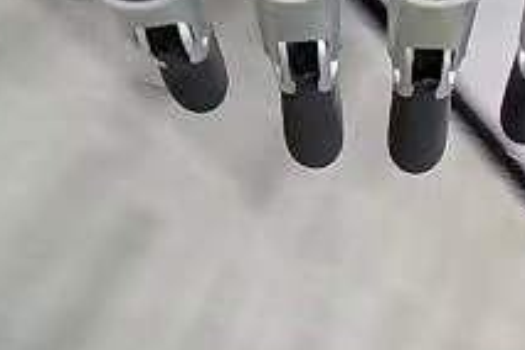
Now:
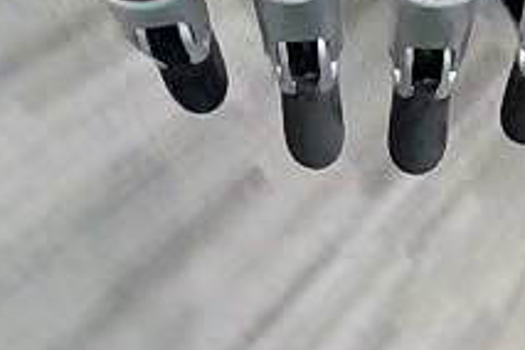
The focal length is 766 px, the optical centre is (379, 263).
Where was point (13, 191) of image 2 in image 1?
out of view
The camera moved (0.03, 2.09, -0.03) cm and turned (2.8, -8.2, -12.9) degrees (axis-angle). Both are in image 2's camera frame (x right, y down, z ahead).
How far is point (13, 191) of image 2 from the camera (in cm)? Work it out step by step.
Same point in image 1: out of view, so can't triangulate
Estimated depth ≈ 60.0 cm
